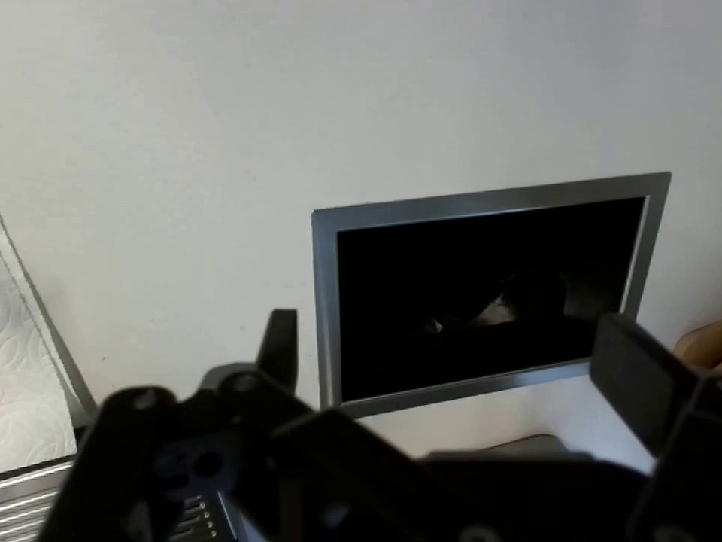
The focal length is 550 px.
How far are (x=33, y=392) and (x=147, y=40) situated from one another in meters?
0.24

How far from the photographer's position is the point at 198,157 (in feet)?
1.12

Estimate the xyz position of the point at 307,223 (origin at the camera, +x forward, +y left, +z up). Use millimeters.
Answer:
(380, 37, 33)

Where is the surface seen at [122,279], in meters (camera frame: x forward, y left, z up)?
(0.361, 0.158, -0.006)

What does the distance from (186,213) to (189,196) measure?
12 millimetres

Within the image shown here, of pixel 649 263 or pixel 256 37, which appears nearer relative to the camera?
pixel 256 37

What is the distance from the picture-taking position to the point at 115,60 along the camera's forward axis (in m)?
0.31

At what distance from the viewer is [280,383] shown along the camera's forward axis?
0.12m

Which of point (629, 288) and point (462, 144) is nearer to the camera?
point (462, 144)

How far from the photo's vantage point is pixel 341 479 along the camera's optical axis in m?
0.08

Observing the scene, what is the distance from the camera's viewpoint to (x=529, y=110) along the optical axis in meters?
0.39

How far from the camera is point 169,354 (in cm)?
39.4

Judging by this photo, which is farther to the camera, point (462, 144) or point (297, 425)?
point (462, 144)

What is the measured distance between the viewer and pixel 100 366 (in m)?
0.38

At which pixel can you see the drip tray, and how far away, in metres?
(8, 511), 0.362 metres

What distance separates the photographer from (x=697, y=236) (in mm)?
481

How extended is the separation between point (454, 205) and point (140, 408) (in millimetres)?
330

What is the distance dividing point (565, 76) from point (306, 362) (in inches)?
10.97
